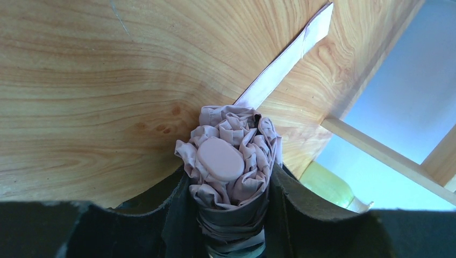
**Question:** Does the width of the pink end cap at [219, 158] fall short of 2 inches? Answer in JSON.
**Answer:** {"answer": true}

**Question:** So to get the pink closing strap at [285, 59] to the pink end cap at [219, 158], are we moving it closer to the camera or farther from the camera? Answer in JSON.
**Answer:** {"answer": "closer"}

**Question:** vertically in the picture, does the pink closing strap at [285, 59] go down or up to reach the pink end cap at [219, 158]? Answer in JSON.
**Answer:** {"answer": "down"}

